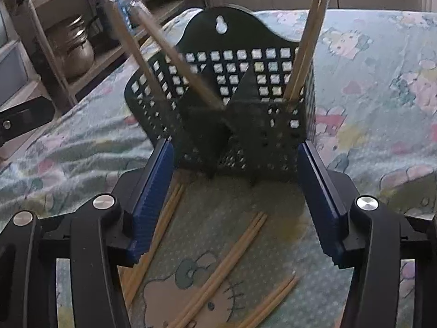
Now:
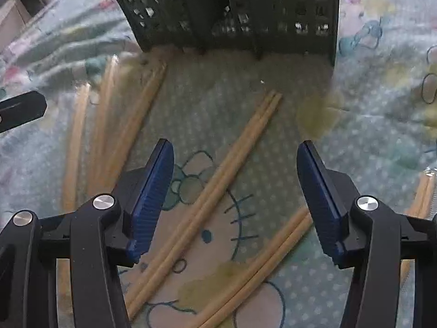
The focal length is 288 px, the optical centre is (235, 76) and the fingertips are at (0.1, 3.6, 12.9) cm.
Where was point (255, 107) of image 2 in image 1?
[248, 223]
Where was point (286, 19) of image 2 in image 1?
[273, 161]
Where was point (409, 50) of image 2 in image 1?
[367, 178]
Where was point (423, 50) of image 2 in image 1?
[378, 177]
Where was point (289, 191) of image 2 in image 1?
[267, 280]
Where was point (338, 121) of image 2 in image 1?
[306, 234]
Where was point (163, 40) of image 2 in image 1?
[181, 166]
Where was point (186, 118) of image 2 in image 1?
[199, 228]
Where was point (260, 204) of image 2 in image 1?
[248, 288]
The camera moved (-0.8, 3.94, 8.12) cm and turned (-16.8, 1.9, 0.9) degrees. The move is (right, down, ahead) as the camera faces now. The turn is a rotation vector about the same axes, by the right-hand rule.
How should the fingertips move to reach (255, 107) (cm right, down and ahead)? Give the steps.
In image 1: (248, 223)
Lens distortion: too large to triangulate
Estimated depth ≈ 18.8 cm
Right of the camera = (x - centre x) * depth / focal length = (255 - 235) * 18.8 / 288 = 1.3 cm
Down from the camera = (y - centre y) * depth / focal length = (107 - 76) * 18.8 / 288 = 2.0 cm
From the fingertips = (right, down, depth) - fingertips = (1.3, 2.0, 18.8) - (0.1, 3.6, 12.9) = (1.2, -1.6, 5.9) cm
Between the fingers? no
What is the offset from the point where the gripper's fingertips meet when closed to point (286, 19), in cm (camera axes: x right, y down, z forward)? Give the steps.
In image 1: (273, 161)
Lens distortion: too large to triangulate
Estimated depth ≈ 19.0 cm
Right of the camera ≈ 3.5 cm
Down from the camera ≈ -3.9 cm
From the fingertips = (right, down, depth) - fingertips = (3.5, -3.9, 19.0) - (0.1, 3.6, 12.9) = (3.4, -7.5, 6.1) cm
Between the fingers? no
